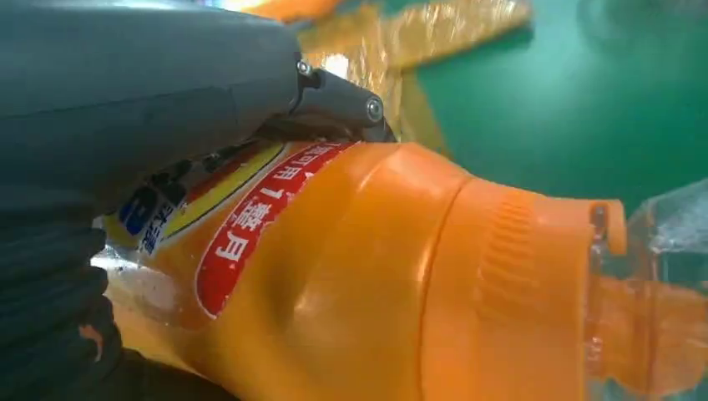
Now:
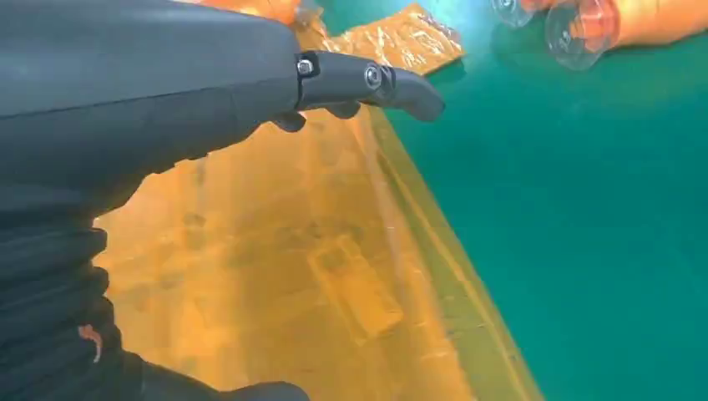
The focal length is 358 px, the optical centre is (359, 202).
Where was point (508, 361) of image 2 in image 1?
out of view
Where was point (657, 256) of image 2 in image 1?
out of view
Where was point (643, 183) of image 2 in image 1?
out of view
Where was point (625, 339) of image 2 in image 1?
out of view
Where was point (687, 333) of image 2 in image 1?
out of view
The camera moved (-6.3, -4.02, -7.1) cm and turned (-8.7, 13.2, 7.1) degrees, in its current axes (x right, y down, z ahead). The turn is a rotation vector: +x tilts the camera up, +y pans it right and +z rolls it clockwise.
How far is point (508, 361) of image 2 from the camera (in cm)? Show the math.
Match in image 1: out of view, so can't triangulate
Estimated depth ≈ 18.9 cm
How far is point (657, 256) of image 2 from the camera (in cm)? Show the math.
Match in image 1: out of view, so can't triangulate
Estimated depth ≈ 19.8 cm
